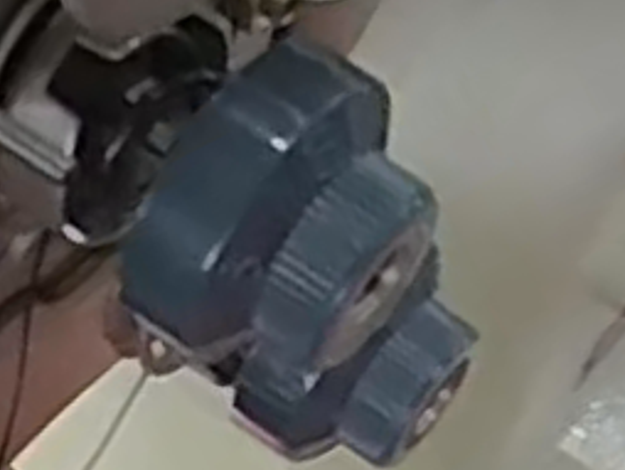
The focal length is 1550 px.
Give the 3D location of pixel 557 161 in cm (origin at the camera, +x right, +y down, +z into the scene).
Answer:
(5.9, -1.8, 37.7)

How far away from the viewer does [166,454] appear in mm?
508

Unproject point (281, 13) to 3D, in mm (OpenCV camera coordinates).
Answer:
(-3, -20, 139)

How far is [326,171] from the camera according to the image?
9.9 centimetres

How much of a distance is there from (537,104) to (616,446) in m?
0.223

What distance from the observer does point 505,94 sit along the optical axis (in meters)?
0.360

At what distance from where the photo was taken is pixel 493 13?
34.3cm

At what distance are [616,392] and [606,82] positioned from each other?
0.239 m

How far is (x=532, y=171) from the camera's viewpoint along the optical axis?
37.8cm

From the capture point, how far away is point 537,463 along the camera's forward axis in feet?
1.737

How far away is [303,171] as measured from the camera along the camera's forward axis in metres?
0.098

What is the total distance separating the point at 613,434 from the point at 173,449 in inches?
6.31

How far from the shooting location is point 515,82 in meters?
0.357

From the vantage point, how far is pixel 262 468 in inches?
19.89

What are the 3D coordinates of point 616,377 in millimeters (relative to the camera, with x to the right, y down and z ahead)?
(113, 53, 583)

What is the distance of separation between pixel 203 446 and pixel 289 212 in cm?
41.7
